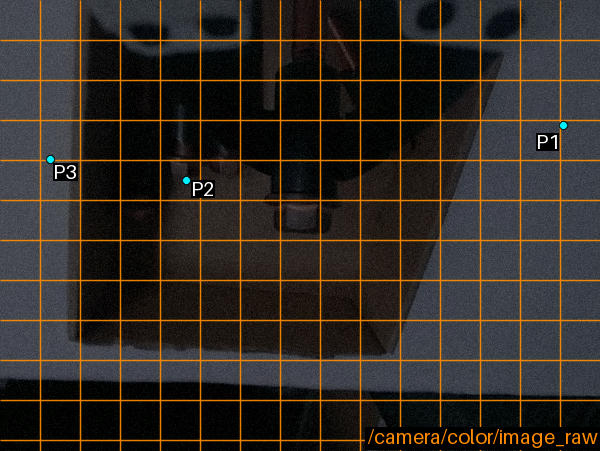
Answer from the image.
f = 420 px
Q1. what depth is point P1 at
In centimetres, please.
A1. Point P1 sits about 25.6 cm away.

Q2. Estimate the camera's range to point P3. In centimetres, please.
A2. Around 20.0 cm.

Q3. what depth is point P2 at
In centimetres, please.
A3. Roughly 21.6 cm from the viewpoint.

